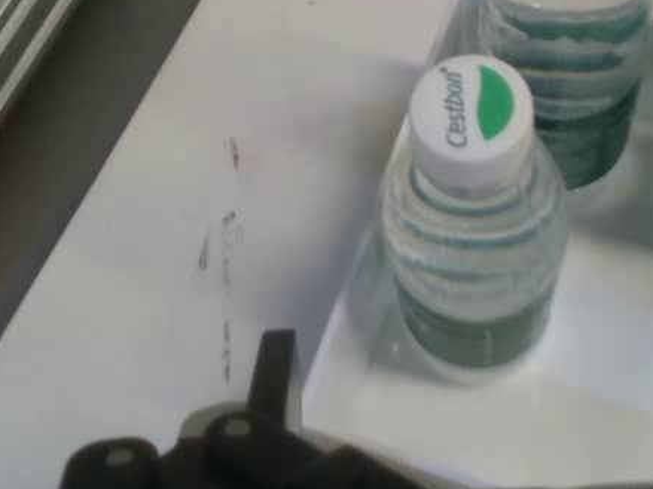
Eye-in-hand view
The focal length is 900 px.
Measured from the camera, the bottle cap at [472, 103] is 228 millimeters away.
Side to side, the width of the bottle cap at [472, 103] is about 31 millimeters.
